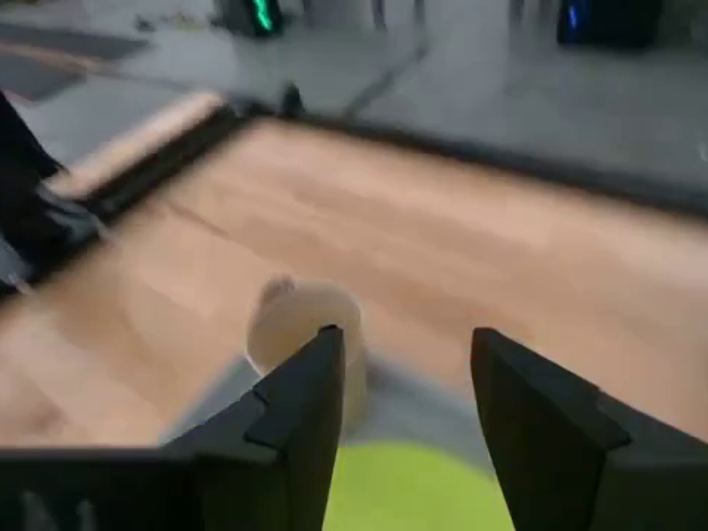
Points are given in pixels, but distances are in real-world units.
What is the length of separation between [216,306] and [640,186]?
1.534 feet

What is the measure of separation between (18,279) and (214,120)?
371 millimetres

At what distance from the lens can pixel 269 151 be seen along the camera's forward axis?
2.332 ft

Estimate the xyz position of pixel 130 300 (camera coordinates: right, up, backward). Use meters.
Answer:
(-0.245, -0.038, -0.533)

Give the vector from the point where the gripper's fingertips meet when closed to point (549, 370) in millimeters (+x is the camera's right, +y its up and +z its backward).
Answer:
(20, 1, 28)

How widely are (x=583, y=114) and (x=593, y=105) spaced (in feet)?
0.292

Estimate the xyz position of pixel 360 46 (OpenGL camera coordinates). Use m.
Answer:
(0.046, 1.435, -3.134)

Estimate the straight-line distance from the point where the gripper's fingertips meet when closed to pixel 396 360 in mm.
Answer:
314

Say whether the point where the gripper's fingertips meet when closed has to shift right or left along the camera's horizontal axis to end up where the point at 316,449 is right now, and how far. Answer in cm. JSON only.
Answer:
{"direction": "left", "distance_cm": 1.9}

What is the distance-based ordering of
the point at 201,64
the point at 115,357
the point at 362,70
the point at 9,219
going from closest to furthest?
the point at 115,357, the point at 9,219, the point at 362,70, the point at 201,64

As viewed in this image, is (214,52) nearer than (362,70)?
No

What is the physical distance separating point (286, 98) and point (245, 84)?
243.1 cm

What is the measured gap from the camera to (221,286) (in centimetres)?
52.2

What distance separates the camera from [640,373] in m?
0.364

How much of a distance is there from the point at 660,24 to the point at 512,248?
110.65 inches

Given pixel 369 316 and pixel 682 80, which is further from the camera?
pixel 682 80

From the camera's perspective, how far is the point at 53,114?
120.45 inches

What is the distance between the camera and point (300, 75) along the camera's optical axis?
9.648ft

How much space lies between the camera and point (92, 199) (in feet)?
2.190

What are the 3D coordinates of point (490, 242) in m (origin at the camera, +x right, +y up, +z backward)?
(0.142, 0.024, -0.495)

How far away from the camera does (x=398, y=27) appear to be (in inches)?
128.15

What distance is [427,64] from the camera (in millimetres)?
2774

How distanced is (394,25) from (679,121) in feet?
6.595

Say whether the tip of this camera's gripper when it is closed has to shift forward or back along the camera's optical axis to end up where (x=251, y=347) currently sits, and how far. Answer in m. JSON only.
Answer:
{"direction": "forward", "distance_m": 0.202}

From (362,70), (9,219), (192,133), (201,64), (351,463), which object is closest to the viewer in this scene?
(351,463)

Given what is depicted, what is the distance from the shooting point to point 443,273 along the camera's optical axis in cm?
47.7

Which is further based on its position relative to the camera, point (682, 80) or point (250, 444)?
point (682, 80)
